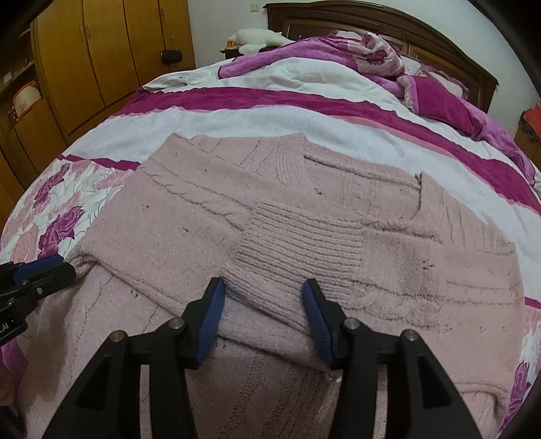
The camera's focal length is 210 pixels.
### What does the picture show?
A brownish-pink garment is spread out and partly folded on a bed with purple, white and floral bedding, with black gripper fingers in the foreground.

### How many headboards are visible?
There is one headboard.

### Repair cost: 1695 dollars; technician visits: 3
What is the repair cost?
The repair cost is 1695 dollars.

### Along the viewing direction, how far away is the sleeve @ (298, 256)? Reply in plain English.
Roughly 12.3 cm from the viewpoint.

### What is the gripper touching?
The brownish-pink fabric.

